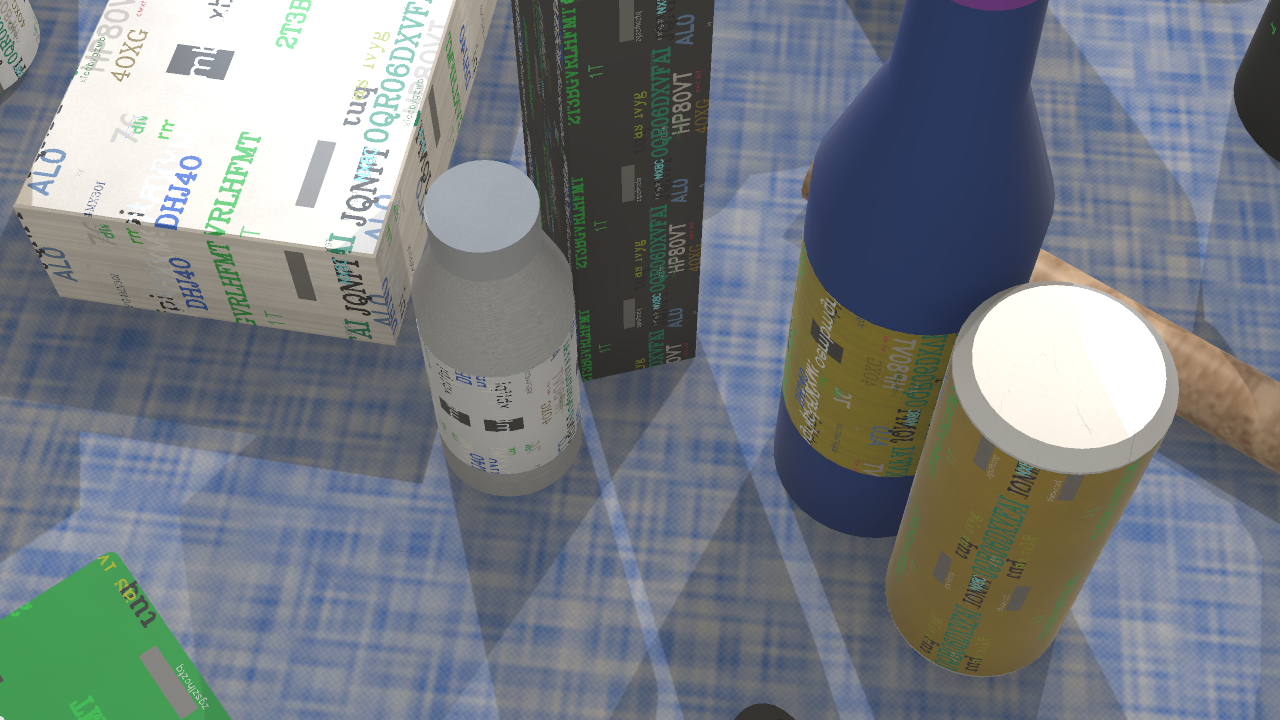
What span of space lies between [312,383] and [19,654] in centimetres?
12.1

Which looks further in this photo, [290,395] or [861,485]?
[290,395]

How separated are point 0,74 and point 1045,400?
15.79 inches

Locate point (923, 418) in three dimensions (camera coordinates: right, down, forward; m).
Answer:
(0.077, 0.016, 0.452)

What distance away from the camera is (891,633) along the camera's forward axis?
497 millimetres

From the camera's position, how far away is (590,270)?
1.611 ft

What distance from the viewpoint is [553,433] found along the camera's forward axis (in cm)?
49.9

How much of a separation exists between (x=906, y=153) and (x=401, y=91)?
0.217m

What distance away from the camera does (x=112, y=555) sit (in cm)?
51.0

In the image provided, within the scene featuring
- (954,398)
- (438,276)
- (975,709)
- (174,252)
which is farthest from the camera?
(174,252)

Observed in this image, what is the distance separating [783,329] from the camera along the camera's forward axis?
0.554 meters

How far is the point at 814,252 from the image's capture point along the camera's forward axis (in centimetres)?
42.1

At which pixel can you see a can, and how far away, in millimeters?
[1026,472], 384 millimeters

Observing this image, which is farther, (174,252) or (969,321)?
(174,252)

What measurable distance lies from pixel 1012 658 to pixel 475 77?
287 millimetres

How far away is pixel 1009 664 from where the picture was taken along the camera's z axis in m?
0.479

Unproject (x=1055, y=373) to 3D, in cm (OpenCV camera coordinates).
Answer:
(9.7, 0.3, 38.8)

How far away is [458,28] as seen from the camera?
0.574m
